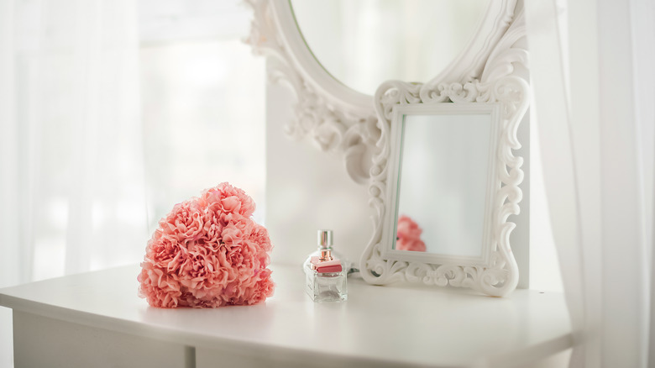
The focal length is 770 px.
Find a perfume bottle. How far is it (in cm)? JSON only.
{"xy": [326, 272], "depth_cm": 93.4}
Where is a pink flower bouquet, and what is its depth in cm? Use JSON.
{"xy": [208, 254], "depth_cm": 90.4}
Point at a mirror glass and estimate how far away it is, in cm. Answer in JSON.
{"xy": [443, 183], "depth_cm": 100.3}
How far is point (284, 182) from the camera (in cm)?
119.0
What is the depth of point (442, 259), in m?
0.988
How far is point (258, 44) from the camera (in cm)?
116.6
